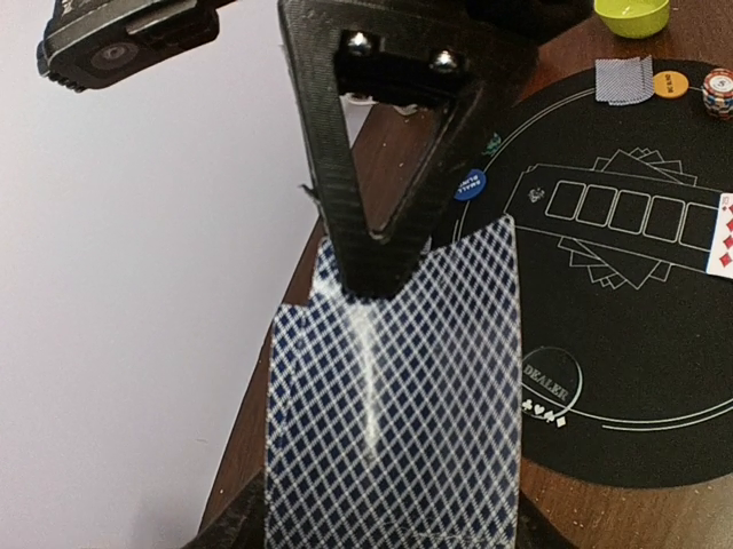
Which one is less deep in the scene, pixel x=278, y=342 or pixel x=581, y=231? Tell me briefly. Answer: Should be pixel x=278, y=342.
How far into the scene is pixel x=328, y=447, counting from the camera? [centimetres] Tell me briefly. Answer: Depth: 7.9 cm.
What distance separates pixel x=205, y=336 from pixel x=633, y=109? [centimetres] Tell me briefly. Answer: I'd say 65.5 cm.
